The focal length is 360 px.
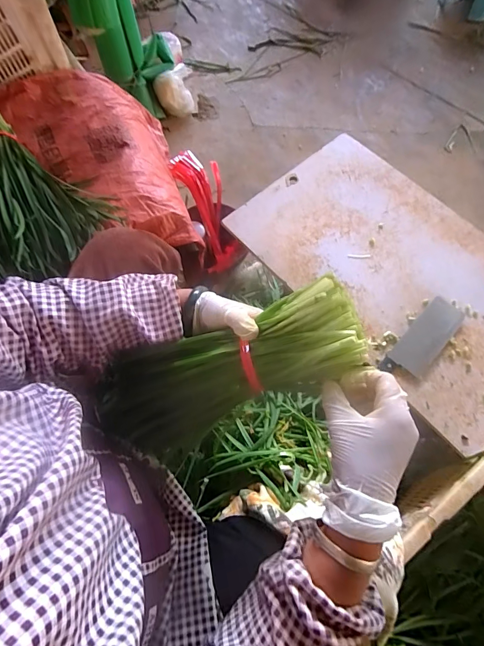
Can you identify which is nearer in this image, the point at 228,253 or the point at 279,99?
the point at 228,253

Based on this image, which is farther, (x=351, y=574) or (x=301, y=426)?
(x=301, y=426)

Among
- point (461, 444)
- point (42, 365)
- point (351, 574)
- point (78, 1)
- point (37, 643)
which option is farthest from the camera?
point (78, 1)

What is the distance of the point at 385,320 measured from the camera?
729 millimetres

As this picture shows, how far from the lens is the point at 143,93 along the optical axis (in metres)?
1.301

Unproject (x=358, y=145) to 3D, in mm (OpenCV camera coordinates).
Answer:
(290, -443, 906)

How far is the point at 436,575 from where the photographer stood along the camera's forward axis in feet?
2.340

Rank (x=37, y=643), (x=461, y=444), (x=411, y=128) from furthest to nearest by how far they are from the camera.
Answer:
(x=411, y=128) → (x=461, y=444) → (x=37, y=643)

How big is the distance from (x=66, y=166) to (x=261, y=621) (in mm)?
814

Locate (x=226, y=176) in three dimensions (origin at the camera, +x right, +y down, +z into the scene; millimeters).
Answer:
(-56, -533, 1304)

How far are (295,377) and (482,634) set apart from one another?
2.294ft

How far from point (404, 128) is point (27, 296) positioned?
1502mm

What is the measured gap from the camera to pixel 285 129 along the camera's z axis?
137.7 cm

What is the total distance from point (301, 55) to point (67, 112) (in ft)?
4.155

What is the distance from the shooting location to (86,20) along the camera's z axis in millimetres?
1101

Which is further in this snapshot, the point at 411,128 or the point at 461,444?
the point at 411,128

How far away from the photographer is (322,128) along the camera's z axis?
1.410 meters

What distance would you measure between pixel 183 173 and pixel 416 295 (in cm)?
63.8

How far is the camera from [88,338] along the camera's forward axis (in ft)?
1.381

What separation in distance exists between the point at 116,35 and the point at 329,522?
4.525ft

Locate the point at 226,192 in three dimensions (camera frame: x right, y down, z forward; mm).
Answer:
(-54, -459, 1270)

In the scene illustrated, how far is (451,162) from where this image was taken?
132.0 cm

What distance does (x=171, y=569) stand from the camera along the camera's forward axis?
0.452 meters
